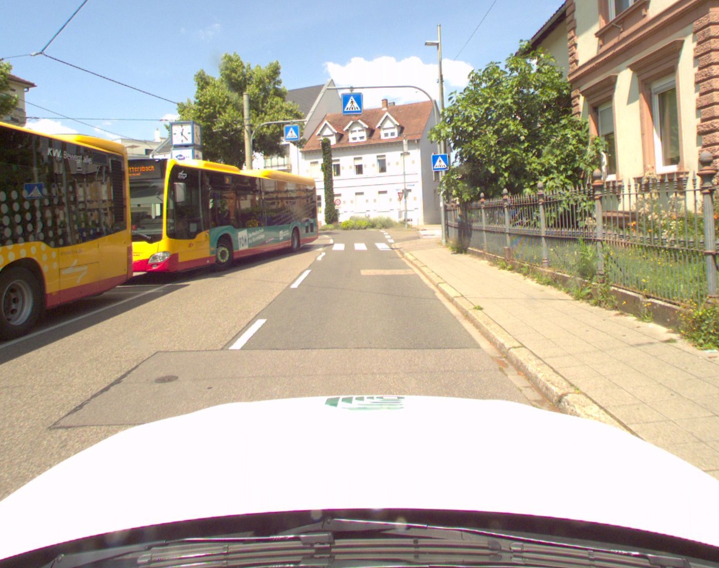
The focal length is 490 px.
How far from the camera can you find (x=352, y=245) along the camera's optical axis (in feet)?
74.1

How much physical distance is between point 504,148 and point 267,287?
24.2 feet

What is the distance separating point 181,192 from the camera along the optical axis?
1122 centimetres

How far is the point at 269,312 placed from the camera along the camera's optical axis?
762cm

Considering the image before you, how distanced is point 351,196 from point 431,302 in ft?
142

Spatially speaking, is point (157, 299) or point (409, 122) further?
point (409, 122)

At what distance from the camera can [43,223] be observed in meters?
7.90

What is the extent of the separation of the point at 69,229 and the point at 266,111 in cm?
2295

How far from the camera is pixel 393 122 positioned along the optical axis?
47.7 meters

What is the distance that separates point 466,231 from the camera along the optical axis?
14751 mm

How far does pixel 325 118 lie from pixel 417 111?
11.5 metres

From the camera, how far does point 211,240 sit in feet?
42.6

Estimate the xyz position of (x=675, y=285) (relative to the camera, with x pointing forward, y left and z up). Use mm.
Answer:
(5444, -3451, 6)

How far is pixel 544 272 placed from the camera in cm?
846

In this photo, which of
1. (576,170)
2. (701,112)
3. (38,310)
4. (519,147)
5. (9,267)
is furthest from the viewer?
(576,170)

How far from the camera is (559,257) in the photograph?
7.94 m

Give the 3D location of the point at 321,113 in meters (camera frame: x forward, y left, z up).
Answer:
(55.24, 4.47, 19.59)

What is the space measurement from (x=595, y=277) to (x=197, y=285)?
7.93m

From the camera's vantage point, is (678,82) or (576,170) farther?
(576,170)

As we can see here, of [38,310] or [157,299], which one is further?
[157,299]

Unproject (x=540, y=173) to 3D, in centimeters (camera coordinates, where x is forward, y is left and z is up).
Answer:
(1292, -487, 295)

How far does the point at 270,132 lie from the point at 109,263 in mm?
21140

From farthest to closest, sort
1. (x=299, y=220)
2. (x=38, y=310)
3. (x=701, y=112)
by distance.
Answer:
(x=299, y=220), (x=701, y=112), (x=38, y=310)
